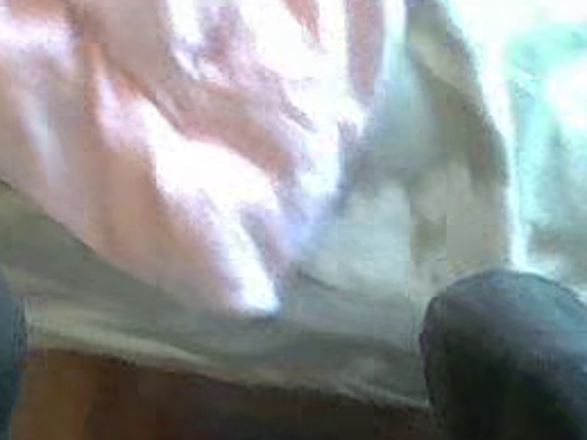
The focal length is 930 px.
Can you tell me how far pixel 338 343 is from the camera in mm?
308

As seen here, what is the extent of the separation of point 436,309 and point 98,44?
0.461 feet

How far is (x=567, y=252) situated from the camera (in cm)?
27.4

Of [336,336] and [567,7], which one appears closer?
[567,7]

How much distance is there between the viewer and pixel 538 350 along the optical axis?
0.083 meters

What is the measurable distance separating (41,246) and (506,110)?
141 millimetres

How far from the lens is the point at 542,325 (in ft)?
0.283

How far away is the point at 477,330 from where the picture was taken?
0.093 metres

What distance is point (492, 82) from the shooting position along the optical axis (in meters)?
0.253

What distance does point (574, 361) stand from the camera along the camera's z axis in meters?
0.079

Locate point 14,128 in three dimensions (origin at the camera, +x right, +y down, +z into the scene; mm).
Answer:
(-72, -24, 226)

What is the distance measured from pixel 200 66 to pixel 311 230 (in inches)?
2.14

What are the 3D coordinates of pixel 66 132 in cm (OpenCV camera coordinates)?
(-5.8, -2.2, 22.6)

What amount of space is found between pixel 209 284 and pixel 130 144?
43 millimetres

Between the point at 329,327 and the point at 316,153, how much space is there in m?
0.083

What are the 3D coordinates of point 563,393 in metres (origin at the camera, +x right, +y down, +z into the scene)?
(0.021, 0.014, 0.077)

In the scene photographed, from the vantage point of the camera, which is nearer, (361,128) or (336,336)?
(361,128)

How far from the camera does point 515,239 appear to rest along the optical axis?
270mm

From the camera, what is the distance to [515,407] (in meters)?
0.084
